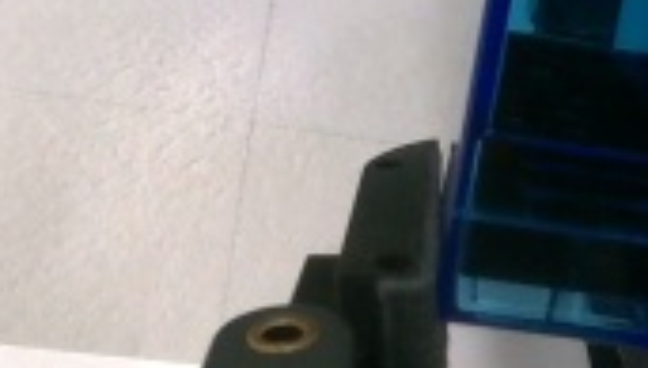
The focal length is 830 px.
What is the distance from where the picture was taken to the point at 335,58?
1.062ft

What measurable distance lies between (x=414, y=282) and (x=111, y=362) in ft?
0.51

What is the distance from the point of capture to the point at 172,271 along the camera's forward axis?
0.802ft

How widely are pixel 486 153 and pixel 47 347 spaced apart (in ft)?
0.54

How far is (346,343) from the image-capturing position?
78 millimetres

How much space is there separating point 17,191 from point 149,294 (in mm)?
53

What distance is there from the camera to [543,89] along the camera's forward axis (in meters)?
0.09

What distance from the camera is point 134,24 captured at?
0.32 m

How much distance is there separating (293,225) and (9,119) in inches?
3.70

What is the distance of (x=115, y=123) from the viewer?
284 millimetres

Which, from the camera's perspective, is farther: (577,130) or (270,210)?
(270,210)

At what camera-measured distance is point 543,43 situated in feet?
0.29

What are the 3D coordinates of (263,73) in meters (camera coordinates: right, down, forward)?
(-0.020, -0.038, 0.311)

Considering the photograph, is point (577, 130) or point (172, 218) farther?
point (172, 218)

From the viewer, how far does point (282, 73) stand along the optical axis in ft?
1.02

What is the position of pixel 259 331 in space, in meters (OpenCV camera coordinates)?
(-0.006, 0.014, 0.081)

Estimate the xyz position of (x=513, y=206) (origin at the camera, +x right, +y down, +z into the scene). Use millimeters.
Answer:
(21, 2, 91)

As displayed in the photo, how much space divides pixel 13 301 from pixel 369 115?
0.437 feet

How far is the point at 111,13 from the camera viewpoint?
325 millimetres
